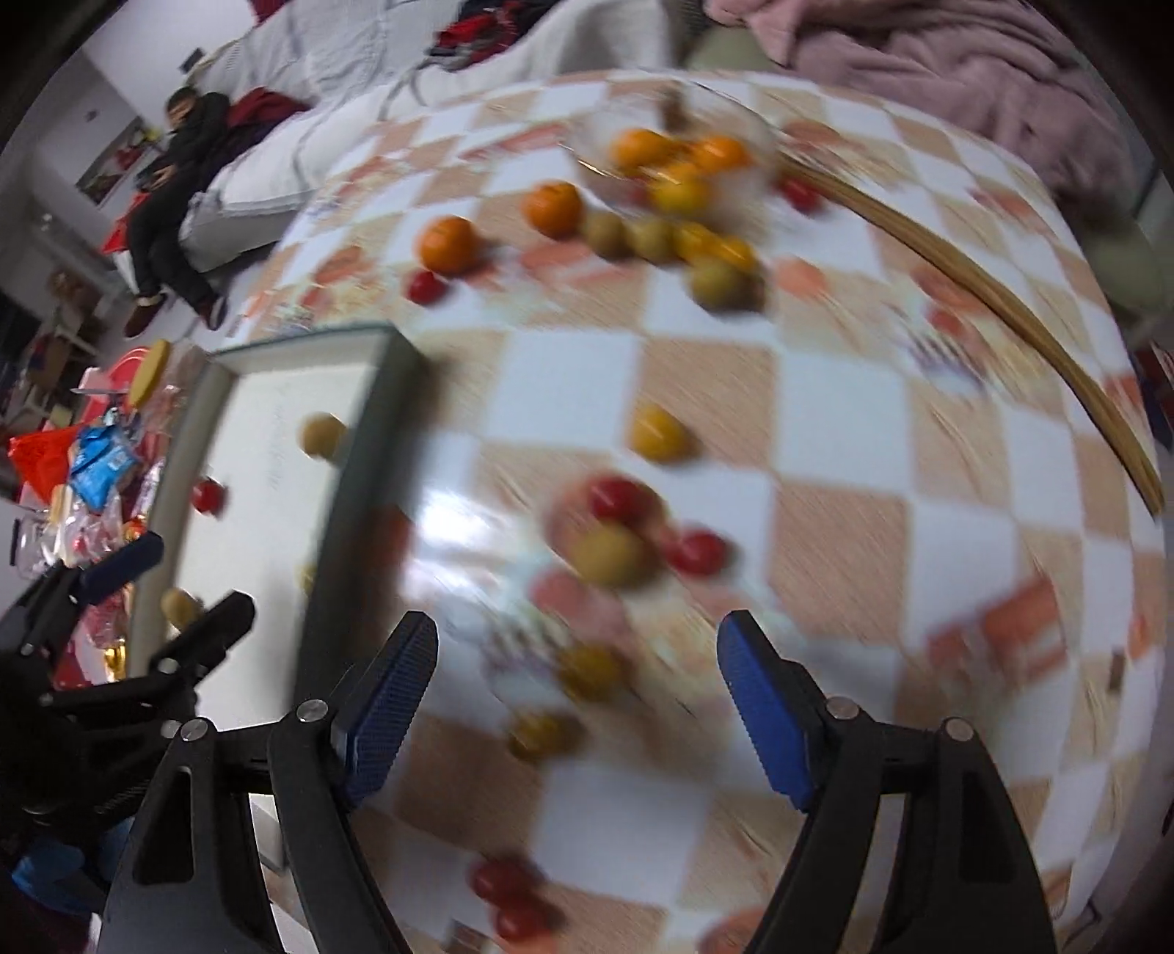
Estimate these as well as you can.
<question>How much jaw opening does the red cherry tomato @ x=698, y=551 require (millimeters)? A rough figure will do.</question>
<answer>Approximately 17mm.</answer>
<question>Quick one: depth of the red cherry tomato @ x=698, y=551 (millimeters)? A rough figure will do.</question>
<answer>Approximately 157mm.</answer>
